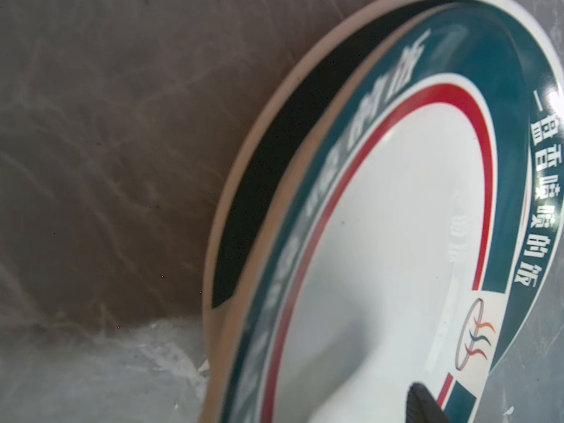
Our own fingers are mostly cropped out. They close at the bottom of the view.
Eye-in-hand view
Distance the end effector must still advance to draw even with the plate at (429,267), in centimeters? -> approx. 6.3 cm
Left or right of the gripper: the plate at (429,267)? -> right
